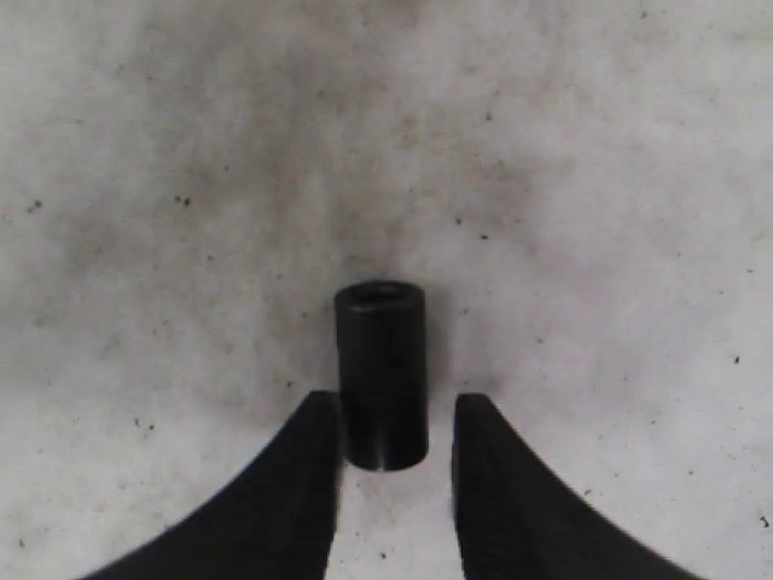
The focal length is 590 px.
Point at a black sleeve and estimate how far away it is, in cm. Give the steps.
Position in the image: (383, 376)
Endpoints: (380, 280), (383, 470)
Apparent size = sqrt((383 - 380)^2 + (470 - 280)^2) = 190 px
Real size: about 3.7 cm
Depth = focal length * real size / apparent size = 590 * 3.7 / 190 = 11.5 cm
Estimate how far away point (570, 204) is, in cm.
12.4
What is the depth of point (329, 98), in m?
0.112
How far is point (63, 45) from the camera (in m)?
0.103
